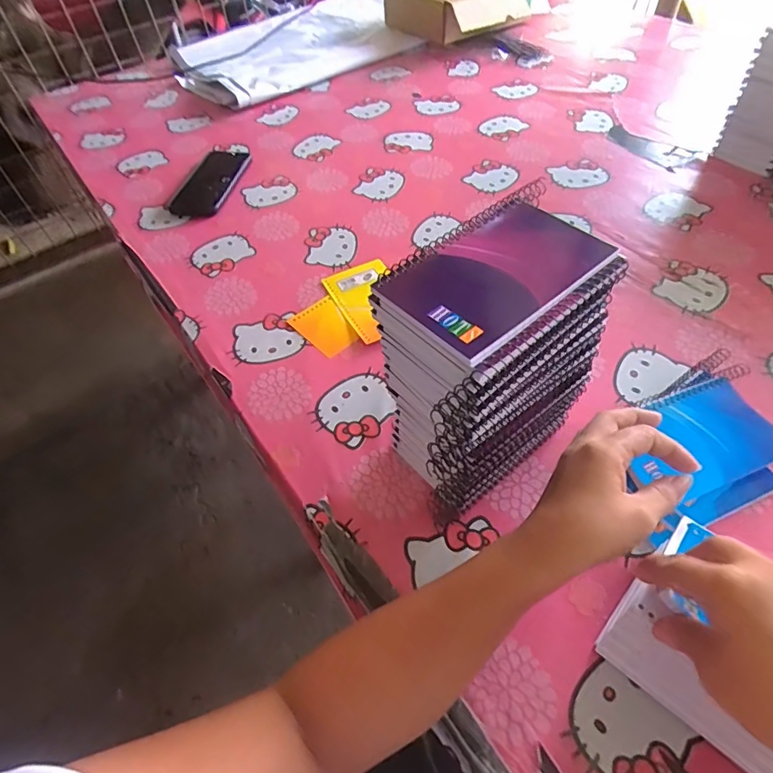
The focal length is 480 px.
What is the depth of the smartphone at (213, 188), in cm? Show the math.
Opposite edges: (237, 150), (183, 218)
True size parallel to the image plane ≈ 13.3 cm
Apparent size = √((237 - 183)² + (218 - 150)²) = 87 px
Depth = focal length · true size / apparent size = 480 · 13.3 / 87 = 73.4 cm
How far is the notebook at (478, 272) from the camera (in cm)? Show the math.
Opposite edges: (371, 300), (617, 250)
True size parallel to the image plane ≈ 15.5 cm
Apparent size = √((617 - 371)² + (300 - 250)²) = 251 px
Depth = focal length · true size / apparent size = 480 · 15.5 / 251 = 29.6 cm
